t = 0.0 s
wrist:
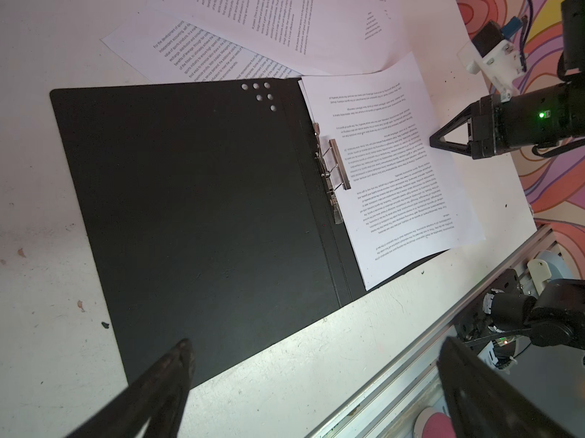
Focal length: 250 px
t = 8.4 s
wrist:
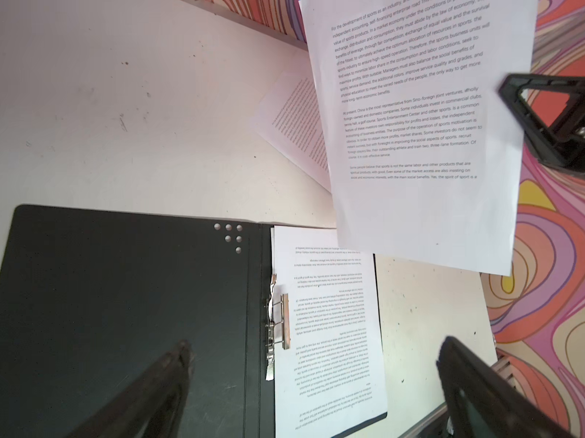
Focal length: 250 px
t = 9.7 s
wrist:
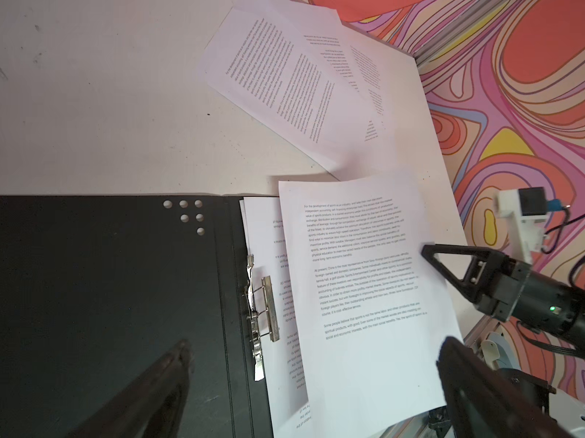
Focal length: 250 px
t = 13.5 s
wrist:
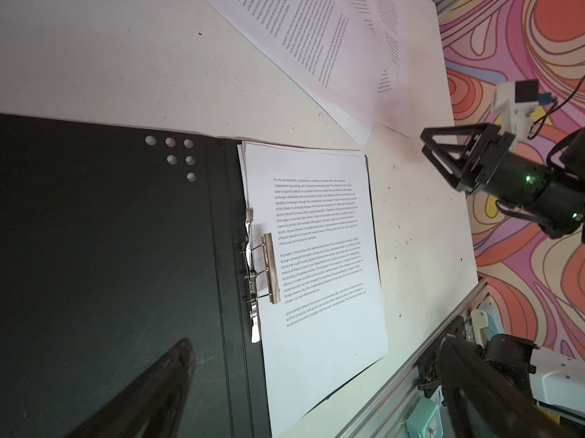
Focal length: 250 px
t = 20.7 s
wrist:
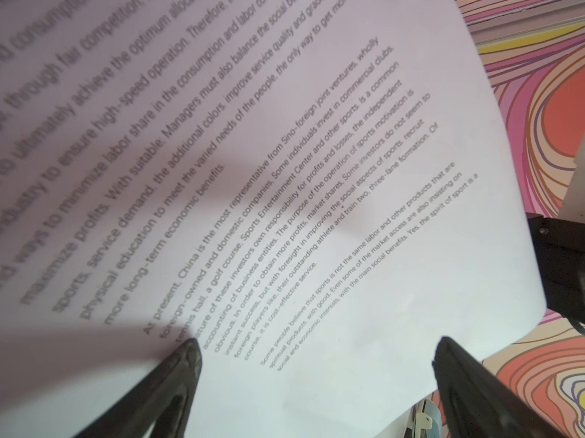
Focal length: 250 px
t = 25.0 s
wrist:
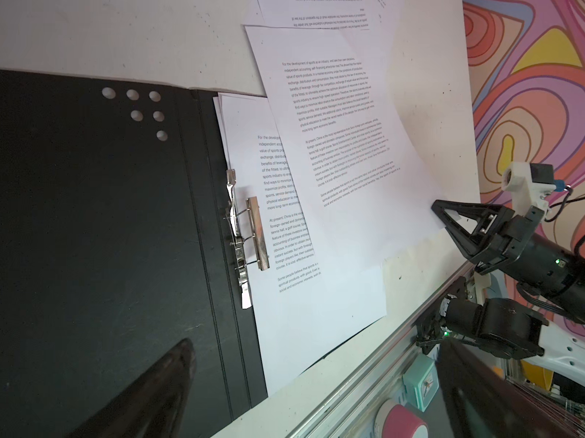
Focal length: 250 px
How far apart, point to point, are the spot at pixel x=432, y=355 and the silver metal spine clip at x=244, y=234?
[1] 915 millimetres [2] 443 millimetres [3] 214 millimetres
2
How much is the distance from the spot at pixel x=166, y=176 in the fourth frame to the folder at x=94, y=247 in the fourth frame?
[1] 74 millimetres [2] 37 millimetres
1
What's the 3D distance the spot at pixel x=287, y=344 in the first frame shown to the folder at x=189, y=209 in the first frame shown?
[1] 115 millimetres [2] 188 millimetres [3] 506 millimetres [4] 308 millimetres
2
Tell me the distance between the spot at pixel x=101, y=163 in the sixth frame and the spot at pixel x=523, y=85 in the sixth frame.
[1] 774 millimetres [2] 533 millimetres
1
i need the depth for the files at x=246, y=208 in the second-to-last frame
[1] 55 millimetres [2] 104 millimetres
2
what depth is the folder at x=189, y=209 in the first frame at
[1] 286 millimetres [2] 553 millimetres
1
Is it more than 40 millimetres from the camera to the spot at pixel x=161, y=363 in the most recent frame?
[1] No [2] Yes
2
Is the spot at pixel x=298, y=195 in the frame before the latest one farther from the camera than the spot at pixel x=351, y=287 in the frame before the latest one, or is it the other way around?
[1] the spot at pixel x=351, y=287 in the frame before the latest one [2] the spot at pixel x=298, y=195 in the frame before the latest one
1
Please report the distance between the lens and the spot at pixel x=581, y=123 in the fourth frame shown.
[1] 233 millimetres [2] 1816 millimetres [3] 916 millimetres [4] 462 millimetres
4
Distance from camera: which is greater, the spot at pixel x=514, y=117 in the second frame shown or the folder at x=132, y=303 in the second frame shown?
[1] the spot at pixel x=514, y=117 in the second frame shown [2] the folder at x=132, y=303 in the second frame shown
2
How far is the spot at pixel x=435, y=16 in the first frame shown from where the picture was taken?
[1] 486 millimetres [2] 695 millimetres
1
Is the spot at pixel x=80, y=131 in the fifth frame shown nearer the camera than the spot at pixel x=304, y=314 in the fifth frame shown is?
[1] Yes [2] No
1
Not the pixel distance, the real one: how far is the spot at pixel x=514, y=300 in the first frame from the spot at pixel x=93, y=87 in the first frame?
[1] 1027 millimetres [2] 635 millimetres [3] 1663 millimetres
2
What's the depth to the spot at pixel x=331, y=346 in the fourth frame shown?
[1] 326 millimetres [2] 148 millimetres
1
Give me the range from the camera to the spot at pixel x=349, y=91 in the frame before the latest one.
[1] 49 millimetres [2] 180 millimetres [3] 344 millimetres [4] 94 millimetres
4
